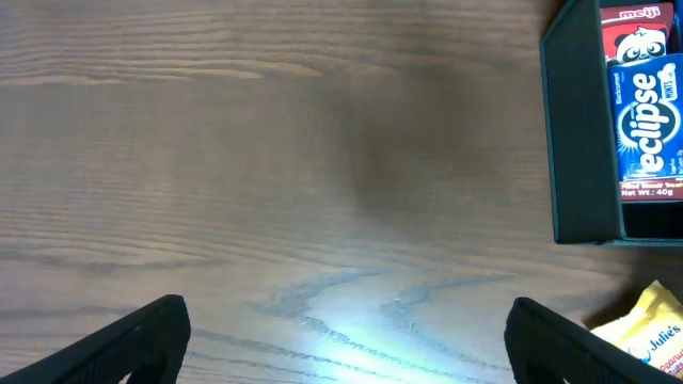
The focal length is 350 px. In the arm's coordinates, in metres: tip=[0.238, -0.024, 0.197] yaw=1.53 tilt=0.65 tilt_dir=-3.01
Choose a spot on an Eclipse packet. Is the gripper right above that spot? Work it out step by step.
Eclipse packet: at (646, 80)
Where the gripper would land: (373, 275)
Offset right in the picture ≈ 0.175 m
Offset up in the picture ≈ 0.127 m
Picture right, in the arm's axes = (cos(yaw), sin(yaw)) = (cos(1.53), sin(1.53)) = (0.041, 0.999)
Picture up, in the arm's axes = (-sin(yaw), cos(yaw)) = (-0.999, 0.041)
Move = offset right × picture right + offset up × picture up = 0.175 × (0.041, 0.999) + 0.127 × (-0.999, 0.041) = (-0.120, 0.180) m
New position = tip + move = (0.238, -0.024) + (-0.120, 0.180) = (0.118, 0.156) m
Length of the move = √((-0.120)² + 0.180²) = 0.216 m
Lined up (within 0.02 m)? 0.216 ≥ 0.02, so no
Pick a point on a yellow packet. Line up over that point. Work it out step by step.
Yellow packet: at (646, 334)
Where the gripper would land: (373, 275)
Offset right in the picture ≈ 0.197 m
Offset up in the picture ≈ -0.037 m
Picture right, in the arm's axes = (cos(yaw), sin(yaw)) = (cos(1.53), sin(1.53)) = (0.041, 0.999)
Picture up, in the arm's axes = (-sin(yaw), cos(yaw)) = (-0.999, 0.041)
Move = offset right × picture right + offset up × picture up = 0.197 × (0.041, 0.999) + (-0.037) × (-0.999, 0.041) = (0.045, 0.195) m
New position = tip + move = (0.238, -0.024) + (0.045, 0.195) = (0.283, 0.171) m
Length of the move = √(0.045² + 0.195²) = 0.200 m
Lined up before the move (within 0.02 m)? 0.200 ≥ 0.02, so no
